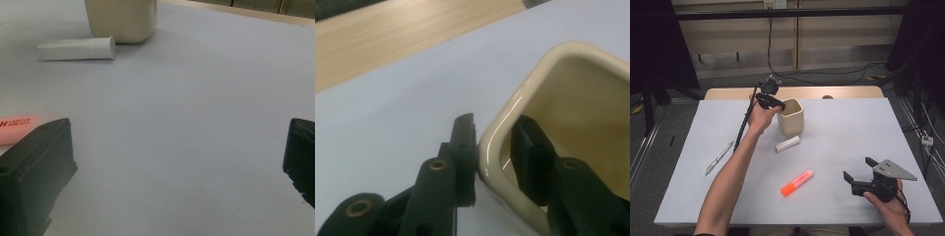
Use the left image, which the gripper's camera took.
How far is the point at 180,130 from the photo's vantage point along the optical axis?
8.14 inches

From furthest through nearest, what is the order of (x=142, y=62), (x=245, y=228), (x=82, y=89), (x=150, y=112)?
(x=142, y=62)
(x=82, y=89)
(x=150, y=112)
(x=245, y=228)

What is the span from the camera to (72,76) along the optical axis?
272 mm

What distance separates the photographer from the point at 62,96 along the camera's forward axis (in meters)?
0.244

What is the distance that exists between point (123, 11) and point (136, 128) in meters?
0.150

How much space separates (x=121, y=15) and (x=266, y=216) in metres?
0.248

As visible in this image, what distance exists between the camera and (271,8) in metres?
1.325

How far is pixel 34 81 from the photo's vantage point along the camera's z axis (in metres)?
0.264

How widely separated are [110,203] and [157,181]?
3.5 cm

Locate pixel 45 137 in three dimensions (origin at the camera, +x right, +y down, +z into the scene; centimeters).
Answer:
(-3.5, 0.6, 7.7)

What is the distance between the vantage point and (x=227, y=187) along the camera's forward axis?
0.547 feet

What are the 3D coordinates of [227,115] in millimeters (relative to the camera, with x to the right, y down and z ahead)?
(62, -2, 219)

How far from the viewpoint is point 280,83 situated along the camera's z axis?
0.830 ft

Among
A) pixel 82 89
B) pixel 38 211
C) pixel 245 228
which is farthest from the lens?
pixel 82 89

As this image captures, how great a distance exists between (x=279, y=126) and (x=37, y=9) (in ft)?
1.469

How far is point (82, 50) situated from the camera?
28.3 cm

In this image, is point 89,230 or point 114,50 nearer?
point 89,230

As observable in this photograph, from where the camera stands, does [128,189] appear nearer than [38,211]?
No

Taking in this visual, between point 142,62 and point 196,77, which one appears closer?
point 196,77

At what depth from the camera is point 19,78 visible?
27.0 cm

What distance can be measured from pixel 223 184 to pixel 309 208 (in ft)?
0.175

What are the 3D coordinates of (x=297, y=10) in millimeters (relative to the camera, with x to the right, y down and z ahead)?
(743, -569, 1283)

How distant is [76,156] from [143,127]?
0.196 feet
